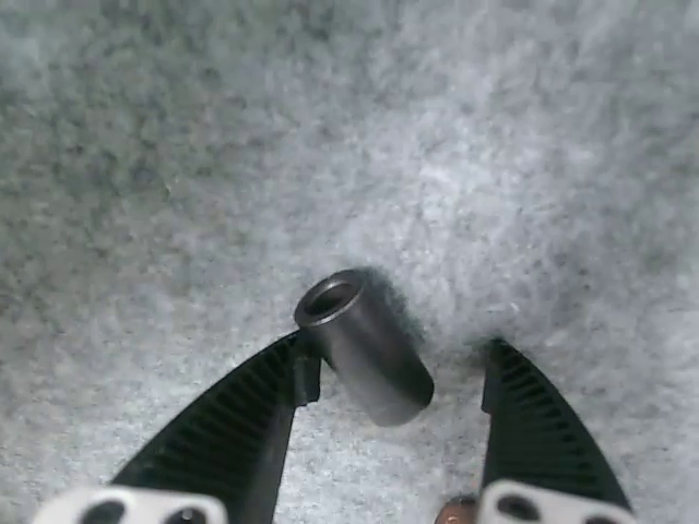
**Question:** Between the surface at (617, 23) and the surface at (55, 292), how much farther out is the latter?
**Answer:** Just about 0.040 metres.

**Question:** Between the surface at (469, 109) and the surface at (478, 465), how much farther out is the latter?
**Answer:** Just about 0.051 metres.

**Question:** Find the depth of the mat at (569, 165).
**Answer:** It's roughly 0.094 metres from the lens.

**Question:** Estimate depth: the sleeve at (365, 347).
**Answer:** Estimated at 0.105 metres.

